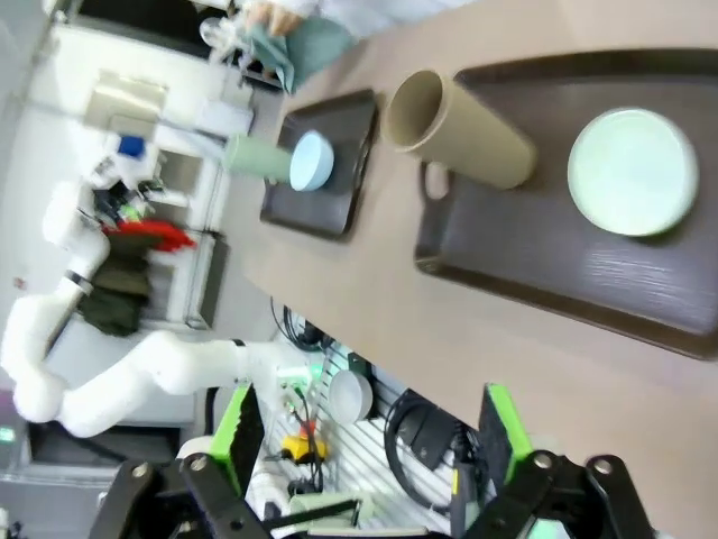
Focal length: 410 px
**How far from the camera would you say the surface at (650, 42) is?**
30 cm

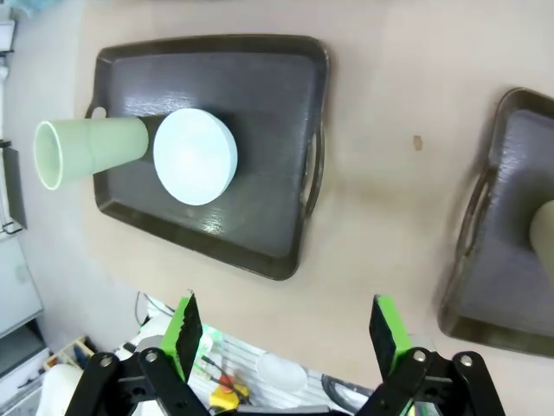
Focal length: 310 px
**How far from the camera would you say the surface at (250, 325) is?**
47 cm

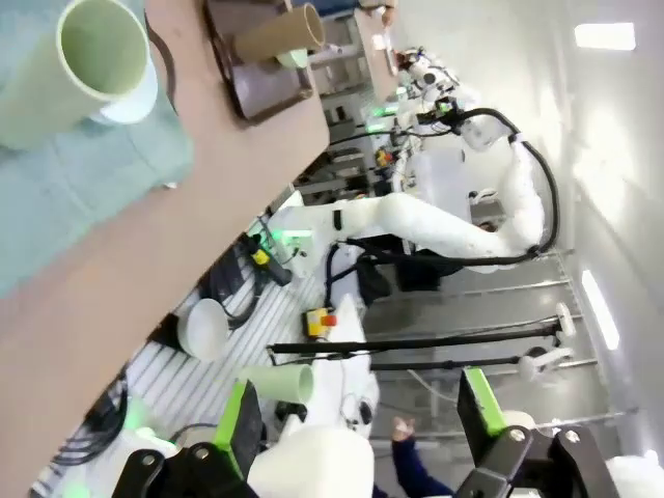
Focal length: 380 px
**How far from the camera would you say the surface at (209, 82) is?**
57 cm

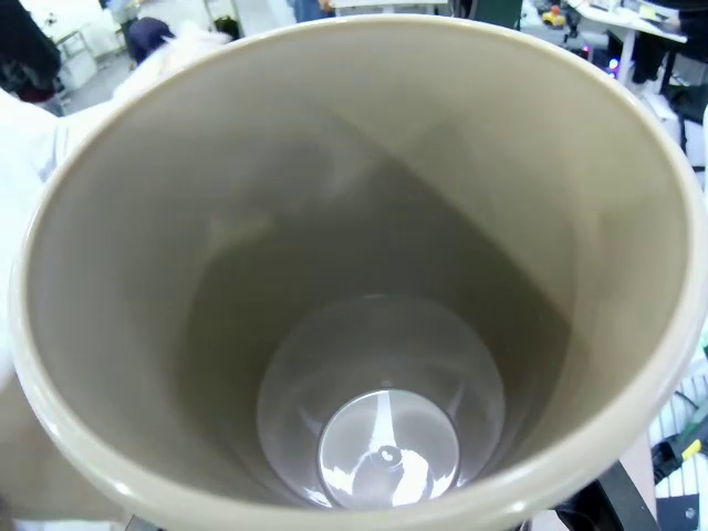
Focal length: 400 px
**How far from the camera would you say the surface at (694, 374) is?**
47 cm

